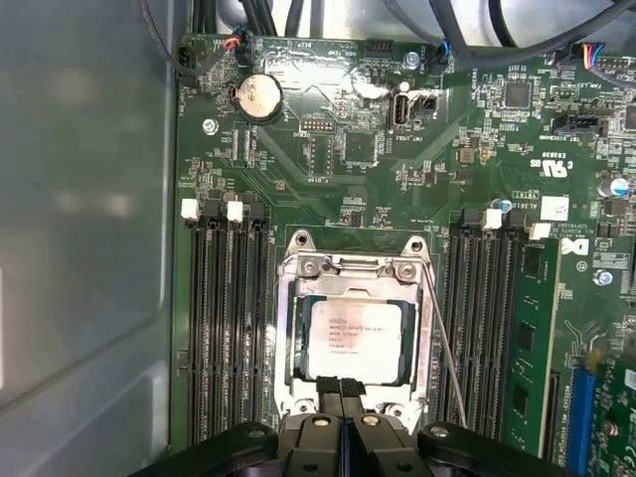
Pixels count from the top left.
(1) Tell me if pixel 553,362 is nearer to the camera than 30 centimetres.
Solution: Yep.
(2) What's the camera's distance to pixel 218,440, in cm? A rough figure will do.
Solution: 10 centimetres.
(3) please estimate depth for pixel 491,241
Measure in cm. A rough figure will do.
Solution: 19 centimetres.
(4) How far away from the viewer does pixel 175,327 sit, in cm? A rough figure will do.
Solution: 20 centimetres.
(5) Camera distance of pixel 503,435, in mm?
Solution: 195 millimetres.
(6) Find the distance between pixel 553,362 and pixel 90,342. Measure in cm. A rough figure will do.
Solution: 21 centimetres.
